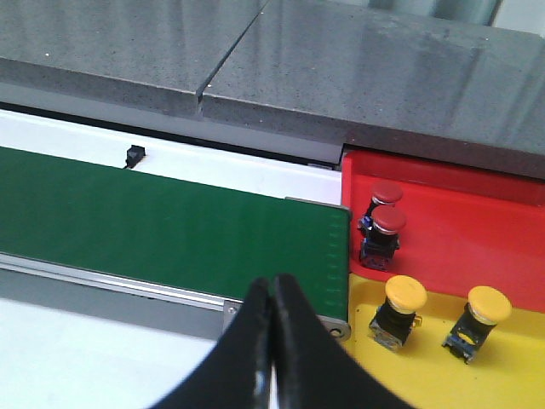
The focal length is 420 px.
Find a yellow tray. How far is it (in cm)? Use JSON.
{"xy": [424, 375], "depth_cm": 40.4}
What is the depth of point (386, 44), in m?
0.87
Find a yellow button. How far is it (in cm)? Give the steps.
Pixel: (405, 293)
Edge pixels: (397, 275), (414, 310)
Span in pixels = √((414 - 397)² + (310 - 275)²) = 39 px
Real span ≈ 3.6 cm
Distance from the camera = focal length · real span / span in pixels = 420 · 3.6 / 39 = 38.8 cm
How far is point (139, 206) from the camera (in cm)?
44.7
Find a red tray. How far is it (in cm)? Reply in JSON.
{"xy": [473, 232], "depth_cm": 57.1}
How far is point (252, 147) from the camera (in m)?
0.66
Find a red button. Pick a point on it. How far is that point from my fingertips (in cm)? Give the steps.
Where the fingertips would meet: at (280, 309), depth ≈ 11.7 cm
Red button: at (388, 217), depth ≈ 46.3 cm
Forward = object depth - fingertip depth = 46.3 - 11.7 = 34.6 cm
Right of the fingertips ≈ 12.8 cm
Down from the fingertips ≈ -0.7 cm
Total distance = √(forward² + right² + down²) = √(34.6² + 12.8² + (-0.7)²) = 36.9 cm
